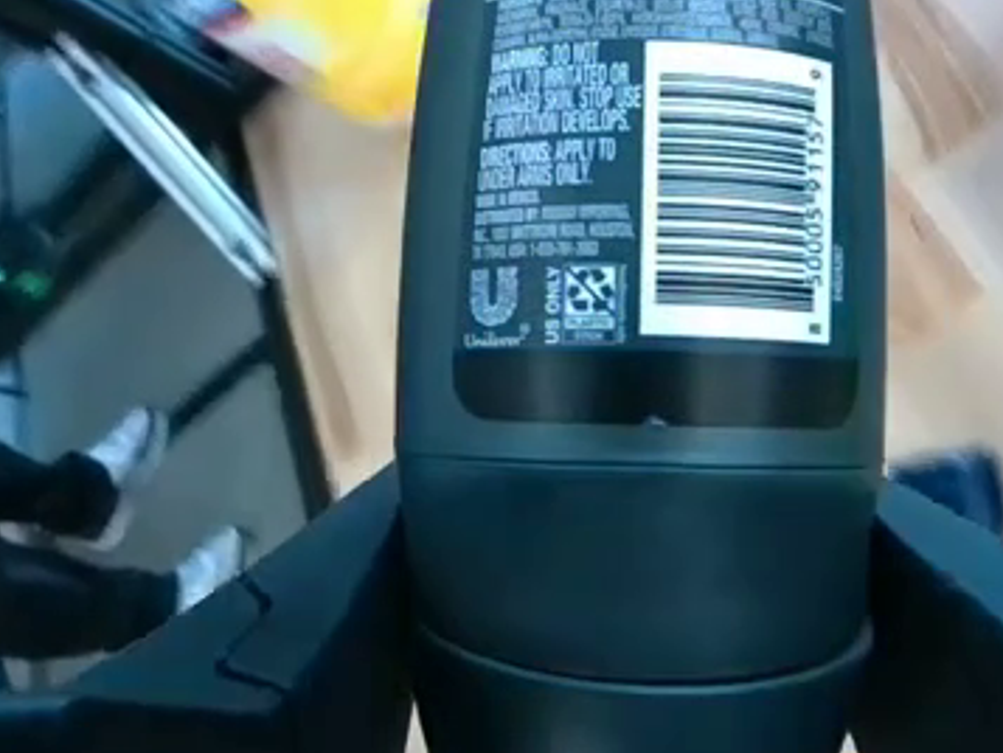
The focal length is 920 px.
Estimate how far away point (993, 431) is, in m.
0.270
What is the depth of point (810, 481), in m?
0.074
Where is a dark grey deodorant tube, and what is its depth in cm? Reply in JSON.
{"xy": [653, 217], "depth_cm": 7.3}
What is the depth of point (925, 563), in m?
0.076
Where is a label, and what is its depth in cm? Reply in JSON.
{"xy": [566, 161], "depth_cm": 7.4}
